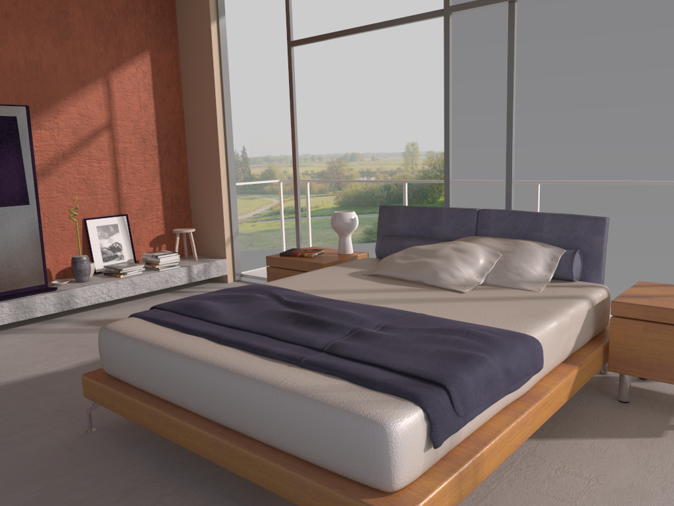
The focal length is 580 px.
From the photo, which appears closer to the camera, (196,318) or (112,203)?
(196,318)

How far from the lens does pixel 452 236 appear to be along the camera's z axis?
4.13 metres

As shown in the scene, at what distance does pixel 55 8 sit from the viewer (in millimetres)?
5371

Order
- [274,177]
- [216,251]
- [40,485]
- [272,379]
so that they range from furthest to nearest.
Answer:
[274,177] > [216,251] > [40,485] > [272,379]

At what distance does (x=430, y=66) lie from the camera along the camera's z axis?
76.9 ft

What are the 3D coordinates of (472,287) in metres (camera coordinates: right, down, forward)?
(0.78, 0.20, 3.37)

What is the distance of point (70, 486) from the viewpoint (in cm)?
250

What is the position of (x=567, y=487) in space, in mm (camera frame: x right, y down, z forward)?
(933, 952, 2368)

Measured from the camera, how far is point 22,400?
3.42 meters

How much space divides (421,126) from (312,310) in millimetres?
21921

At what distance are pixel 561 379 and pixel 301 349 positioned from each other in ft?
4.03

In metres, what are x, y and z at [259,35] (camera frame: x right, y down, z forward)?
(-2.93, -8.23, 22.15)

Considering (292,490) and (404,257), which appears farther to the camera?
(404,257)

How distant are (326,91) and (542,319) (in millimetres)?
21300

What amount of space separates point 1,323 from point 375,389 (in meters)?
3.93

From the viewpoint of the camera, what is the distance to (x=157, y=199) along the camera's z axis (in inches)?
250

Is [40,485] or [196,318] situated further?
[196,318]

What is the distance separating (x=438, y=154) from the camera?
79.1ft

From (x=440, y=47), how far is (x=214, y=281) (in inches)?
774

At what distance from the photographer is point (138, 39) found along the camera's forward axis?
6.02m

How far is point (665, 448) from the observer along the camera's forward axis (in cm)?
265

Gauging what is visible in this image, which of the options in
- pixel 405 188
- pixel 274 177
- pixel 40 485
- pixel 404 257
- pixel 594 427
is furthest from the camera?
pixel 274 177

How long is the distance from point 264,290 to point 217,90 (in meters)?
3.45
